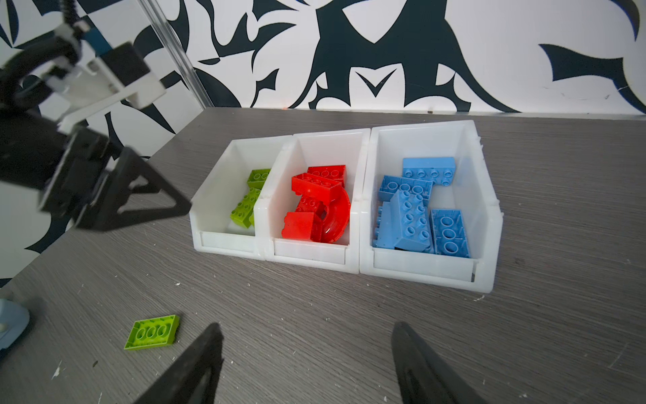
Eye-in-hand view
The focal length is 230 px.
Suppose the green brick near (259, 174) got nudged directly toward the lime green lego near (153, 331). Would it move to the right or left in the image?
Left
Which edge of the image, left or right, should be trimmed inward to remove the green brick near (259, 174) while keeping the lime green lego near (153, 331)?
Right
